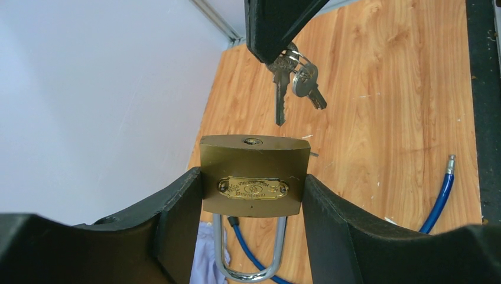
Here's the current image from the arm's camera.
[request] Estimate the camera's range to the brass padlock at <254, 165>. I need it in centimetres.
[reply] roughly 12.7 cm
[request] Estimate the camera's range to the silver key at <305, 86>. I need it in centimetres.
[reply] roughly 14.0 cm
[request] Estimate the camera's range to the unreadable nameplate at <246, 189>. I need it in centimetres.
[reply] roughly 13.1 cm
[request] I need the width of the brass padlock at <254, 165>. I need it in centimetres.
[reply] roughly 5.3 cm
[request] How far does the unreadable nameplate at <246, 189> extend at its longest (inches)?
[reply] roughly 1.4 in
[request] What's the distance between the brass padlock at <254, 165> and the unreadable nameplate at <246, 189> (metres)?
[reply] roughly 0.014 m
